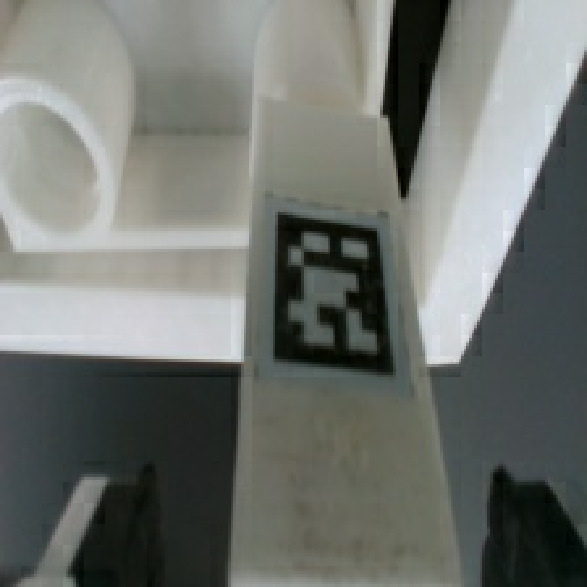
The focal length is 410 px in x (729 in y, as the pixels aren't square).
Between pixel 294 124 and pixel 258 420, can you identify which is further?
pixel 294 124

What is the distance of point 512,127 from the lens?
0.350ft

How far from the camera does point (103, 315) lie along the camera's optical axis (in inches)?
5.31

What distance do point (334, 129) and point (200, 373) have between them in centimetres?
12.9

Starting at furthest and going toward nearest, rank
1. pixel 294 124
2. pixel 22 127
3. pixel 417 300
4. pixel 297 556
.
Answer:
pixel 417 300
pixel 22 127
pixel 294 124
pixel 297 556

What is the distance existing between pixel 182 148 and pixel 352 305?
81 millimetres

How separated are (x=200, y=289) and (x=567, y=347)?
0.578ft

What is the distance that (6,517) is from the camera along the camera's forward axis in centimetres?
26.1

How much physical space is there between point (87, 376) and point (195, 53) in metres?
0.119

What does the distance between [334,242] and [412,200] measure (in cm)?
8.0

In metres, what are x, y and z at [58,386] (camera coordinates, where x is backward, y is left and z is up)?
(-0.200, 0.115, -0.026)

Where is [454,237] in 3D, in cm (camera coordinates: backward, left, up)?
(-12.4, -4.7, 0.9)

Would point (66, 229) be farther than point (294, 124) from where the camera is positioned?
Yes

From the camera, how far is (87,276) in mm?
131

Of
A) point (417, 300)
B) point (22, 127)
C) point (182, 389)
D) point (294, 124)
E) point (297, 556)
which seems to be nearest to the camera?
point (297, 556)

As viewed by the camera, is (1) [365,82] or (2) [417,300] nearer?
(1) [365,82]

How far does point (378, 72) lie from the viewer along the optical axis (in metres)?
0.099

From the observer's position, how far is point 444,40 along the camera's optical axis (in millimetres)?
125

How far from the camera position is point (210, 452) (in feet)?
0.765

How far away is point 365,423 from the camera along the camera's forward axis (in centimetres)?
6.3

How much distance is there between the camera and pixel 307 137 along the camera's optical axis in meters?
0.089

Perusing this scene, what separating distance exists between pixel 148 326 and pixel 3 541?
22.0 cm

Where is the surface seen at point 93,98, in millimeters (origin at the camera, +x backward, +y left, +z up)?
(-105, 52, 27)
